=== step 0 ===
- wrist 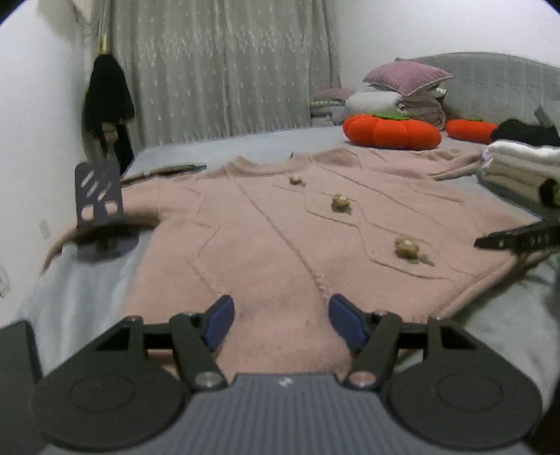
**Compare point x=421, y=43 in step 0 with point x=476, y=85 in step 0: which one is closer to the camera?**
Point x=476, y=85 in step 0.

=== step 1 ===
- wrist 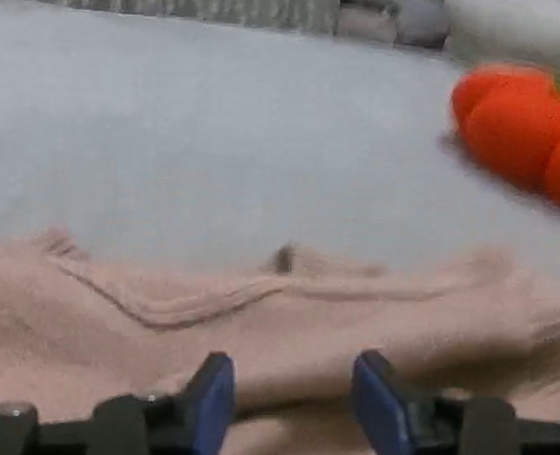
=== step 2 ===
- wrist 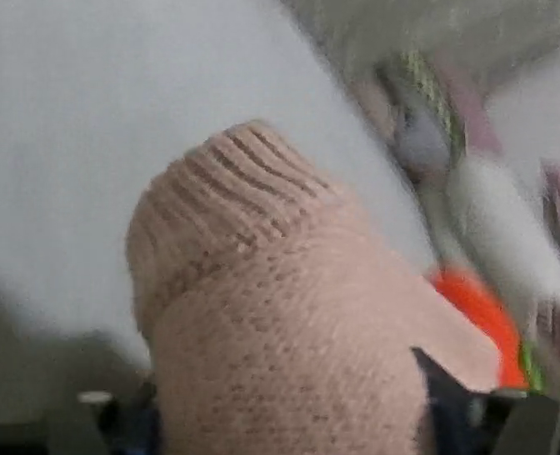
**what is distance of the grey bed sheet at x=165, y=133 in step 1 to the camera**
Approximately 0.60 m.

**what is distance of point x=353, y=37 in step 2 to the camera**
Approximately 2.34 m.

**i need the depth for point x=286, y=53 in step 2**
Approximately 0.88 m.

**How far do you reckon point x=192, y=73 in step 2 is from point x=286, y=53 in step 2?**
Approximately 0.46 m.

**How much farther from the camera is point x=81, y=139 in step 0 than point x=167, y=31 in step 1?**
0.44 m.

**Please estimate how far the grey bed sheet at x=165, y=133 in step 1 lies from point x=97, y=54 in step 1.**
Approximately 0.35 m.

